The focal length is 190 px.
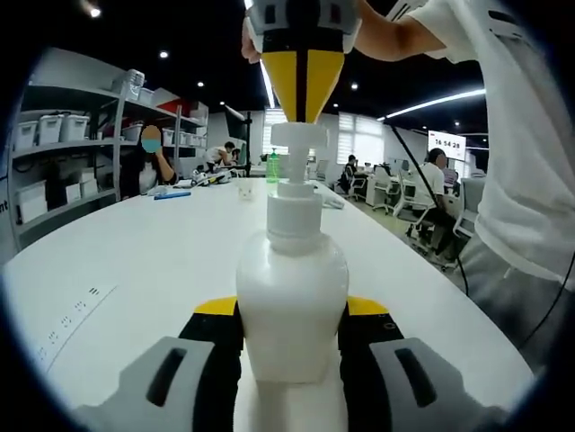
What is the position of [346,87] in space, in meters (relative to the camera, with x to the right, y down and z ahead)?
(1.354, -3.187, 3.781)

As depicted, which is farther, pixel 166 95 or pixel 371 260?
pixel 166 95

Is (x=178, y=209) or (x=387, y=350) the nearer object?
(x=387, y=350)

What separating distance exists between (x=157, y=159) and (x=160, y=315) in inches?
54.80

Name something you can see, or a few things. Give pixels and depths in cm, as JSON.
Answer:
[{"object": "table", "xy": [135, 261], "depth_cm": 26.8}, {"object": "pump", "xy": [297, 157], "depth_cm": 8.3}, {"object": "bottle", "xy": [292, 306], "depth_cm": 7.7}]

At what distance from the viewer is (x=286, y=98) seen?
8.3cm

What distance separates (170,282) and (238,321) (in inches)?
8.80

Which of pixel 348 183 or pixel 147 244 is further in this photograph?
pixel 348 183

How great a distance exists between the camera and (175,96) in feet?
9.931

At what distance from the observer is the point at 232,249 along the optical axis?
1.227ft

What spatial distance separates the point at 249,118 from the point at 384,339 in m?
2.230

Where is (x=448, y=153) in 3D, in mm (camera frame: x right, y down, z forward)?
(2194, -883, 1864)

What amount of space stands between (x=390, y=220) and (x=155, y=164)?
11.751ft

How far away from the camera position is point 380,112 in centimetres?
504.8

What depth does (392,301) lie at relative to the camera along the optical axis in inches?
9.09

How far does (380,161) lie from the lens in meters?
5.811

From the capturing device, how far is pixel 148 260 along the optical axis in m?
0.283

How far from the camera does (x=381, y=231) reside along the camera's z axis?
50.8 cm
